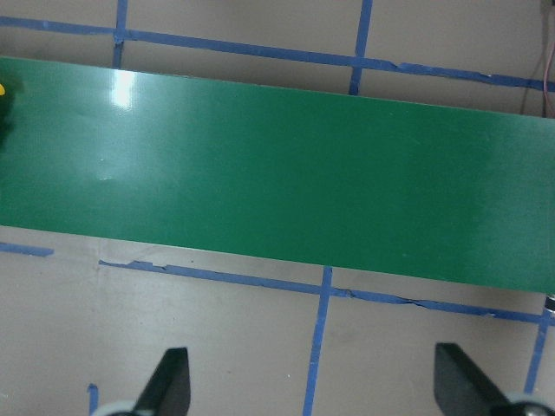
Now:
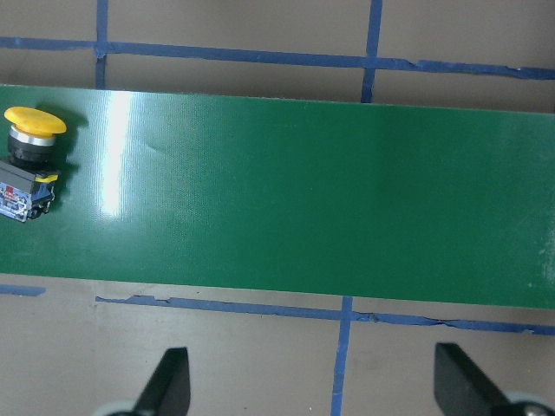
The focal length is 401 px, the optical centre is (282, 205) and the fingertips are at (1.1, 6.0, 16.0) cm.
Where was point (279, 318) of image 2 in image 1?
[265, 289]
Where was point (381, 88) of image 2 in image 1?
[367, 86]
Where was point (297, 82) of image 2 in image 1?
[293, 75]
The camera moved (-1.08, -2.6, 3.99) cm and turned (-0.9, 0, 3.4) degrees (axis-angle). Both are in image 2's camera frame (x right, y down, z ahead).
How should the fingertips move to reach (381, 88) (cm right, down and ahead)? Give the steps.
Match in image 1: (367, 86)
Lens distortion: small
Without the rotation = (367, 86) rotated by (0.9, 0, -3.4) degrees = (360, 74)
Parallax in x = 360 − 381 = -21 px
Pixels from centre = 360 − 282 = 78 px
Depth = (focal length × move right − pixels from centre × move ahead) / parallax = (401 × (-1.08) − 78 × 3.99) / (-21) = (-433.08 − 311.22) / (-21) = -744.3 / (-21) = 35.4 cm
Right of the camera = (x − centre x) × depth / focal length = (381 − 282) × 35.4 / 401 = 8.7 cm
Down from the camera = (y − centre y) × depth / focal length = (88 − 205) × 35.4 / 401 = -10.3 cm
Offset = (right, down, depth) − fingertips = (8.7, -10.3, 35.4) − (1.1, 6.0, 16.0) = (7.6, -16.3, 19.4) cm
Would closing now pinch that exact spot? no
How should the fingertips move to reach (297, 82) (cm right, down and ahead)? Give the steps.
Match in image 1: (293, 75)
Lens distortion: small
Without the rotation = (293, 75) rotated by (0.9, 0, -3.4) degrees = (285, 68)
Parallax in y = 68 − 82 = -14 px
Pixels from centre = 68 − 205 = -137 px
Depth = (focal length × move down − pixels from centre × move ahead) / parallax = (401 × (-2.6) − (-137) × 3.99) / (-14) = (-1042.6 − (-546.63)) / (-14) = -495.97 / (-14) = 35.4 cm
Right of the camera = (x − centre x) × depth / focal length = (297 − 282) × 35.4 / 401 = 1.3 cm
Down from the camera = (y − centre y) × depth / focal length = (82 − 205) × 35.4 / 401 = -10.9 cm
Offset = (right, down, depth) − fingertips = (1.3, -10.9, 35.4) − (1.1, 6.0, 16.0) = (0.2, -16.9, 19.4) cm
Would closing now pinch that exact spot? no
